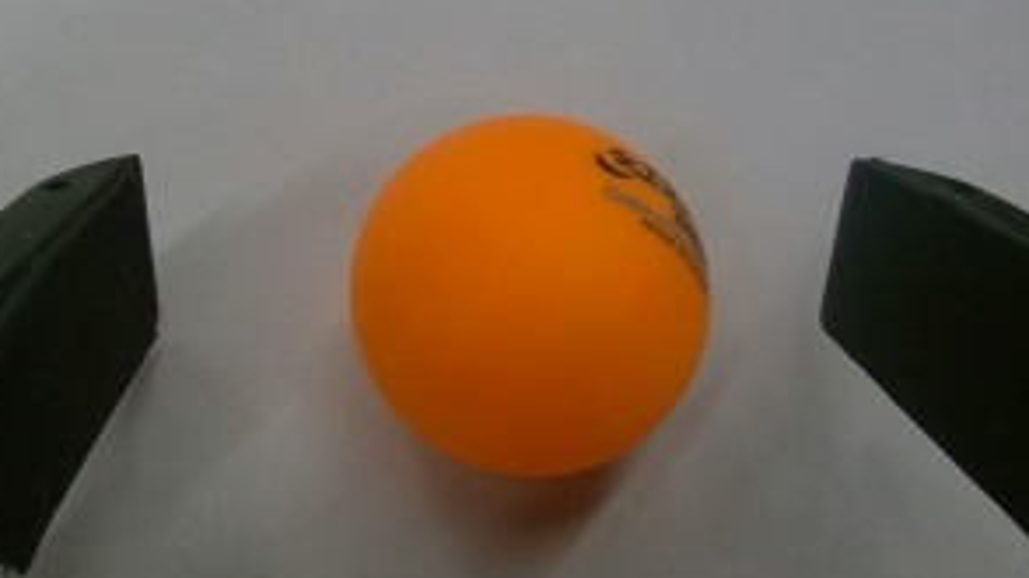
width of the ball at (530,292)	0.038 meters
